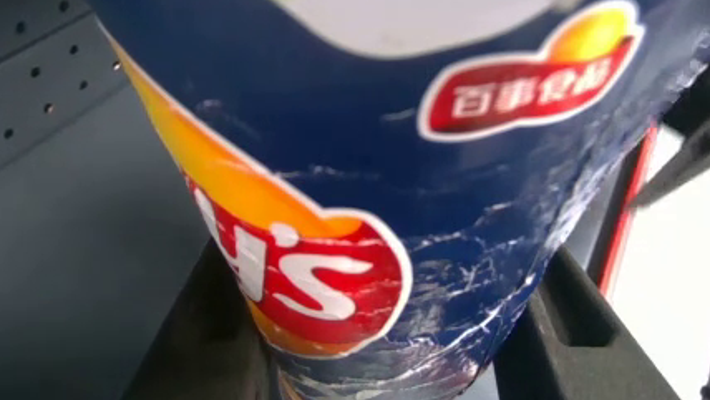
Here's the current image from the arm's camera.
Input: Quick one: the spot at pixel column 133, row 351 or the can at column 349, row 151, which is farther out from the camera?
Output: The spot at pixel column 133, row 351.
Input: Judging from the image, how far is the can at column 349, row 151 from the spot at pixel column 473, row 314? Give it in mm.
Output: 34 millimetres.
Input: What's the depth of the spot at pixel column 143, row 216 in this frame? Give it in mm.
Output: 259 millimetres.
Input: What is the distance between the camera and the spot at pixel column 473, row 314? Give it in mm.
Output: 70 millimetres.
